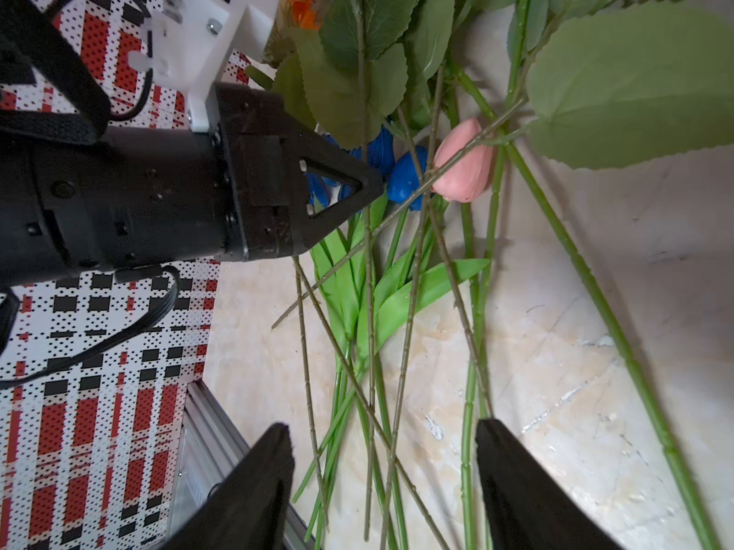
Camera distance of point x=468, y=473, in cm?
18.9 centimeters
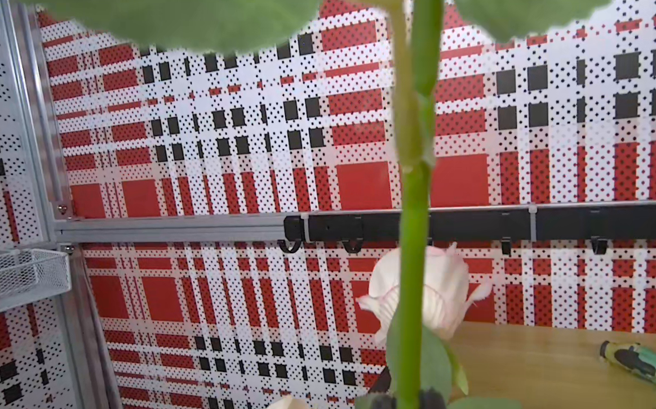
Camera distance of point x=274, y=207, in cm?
52.8 centimeters
